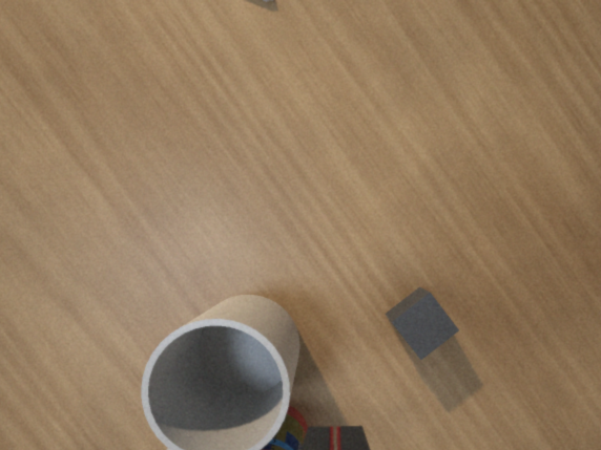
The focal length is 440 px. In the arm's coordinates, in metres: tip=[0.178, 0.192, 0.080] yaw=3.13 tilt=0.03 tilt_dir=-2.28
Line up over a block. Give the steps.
Block: at (421, 322)
Spot straight below the gripper: (329, 336)
Gap right in the image ~ 0.053 m
Gap up in the image ~ 0.014 m
Image right, in the arm's axes = (cos(yaw), sin(yaw)) = (cos(3.13), sin(3.13)) = (-1.000, 0.012)
Image up, in the arm's axes = (-sin(yaw), cos(yaw)) = (-0.012, -1.000)
Move = gap right * image right + gap up * image up = 0.053 * (-1.000, 0.012) + 0.014 * (-0.012, -1.000) = (-0.053, -0.013) m
Target = tip + move = (0.178, 0.192) + (-0.053, -0.013) = (0.125, 0.179) m
Distance to move = sqrt((-0.053)**2 + (-0.013)**2) = 0.055 m
Lined up before the move (within 0.02 m)? 0.055 >= 0.02, so no
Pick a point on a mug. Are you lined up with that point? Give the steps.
Mug: at (221, 384)
Spot straight below the gripper: (329, 336)
Gap right in the image ~ -0.068 m
Gap up in the image ~ -0.028 m
Image right, in the arm's axes = (cos(yaw), sin(yaw)) = (cos(3.13), sin(3.13)) = (-1.000, 0.012)
Image up, in the arm's axes = (-sin(yaw), cos(yaw)) = (-0.012, -1.000)
Move = gap right * image right + gap up * image up = -0.068 * (-1.000, 0.012) + (-0.028) * (-0.012, -1.000) = (0.068, 0.027) m
Target = tip + move = (0.178, 0.192) + (0.068, 0.027) = (0.246, 0.219) m
Distance to move = sqrt(0.068**2 + 0.027**2) = 0.073 m
Lined up (within 0.02 m)? 0.073 >= 0.02, so no
